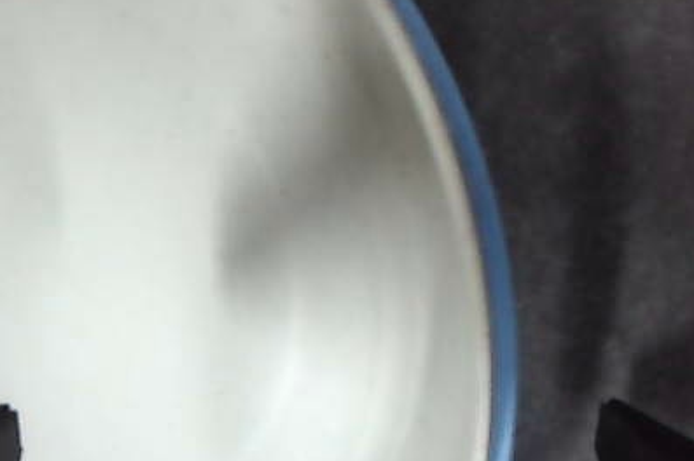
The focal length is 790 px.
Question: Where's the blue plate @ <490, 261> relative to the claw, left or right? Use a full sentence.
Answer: Relative to the end effector, the blue plate @ <490, 261> falls on the right.

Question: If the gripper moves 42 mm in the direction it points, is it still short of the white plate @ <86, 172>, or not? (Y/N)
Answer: Y.

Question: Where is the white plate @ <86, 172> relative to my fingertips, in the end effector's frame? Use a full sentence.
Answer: Using the gripper's own axes, the move from the fingertips to the white plate @ <86, 172> is 0.048 m to the left, 0.025 m up and 0.056 m forward.

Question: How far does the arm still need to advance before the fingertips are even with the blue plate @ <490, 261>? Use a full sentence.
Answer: The approach-axis offset between the TCP and the blue plate @ <490, 261> is 0.010 m.

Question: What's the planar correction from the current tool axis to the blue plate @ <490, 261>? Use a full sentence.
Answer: The in-plane displacement from the gripper axis to the blue plate @ <490, 261> amounts to 0.028 m to the right and 0.024 m up.

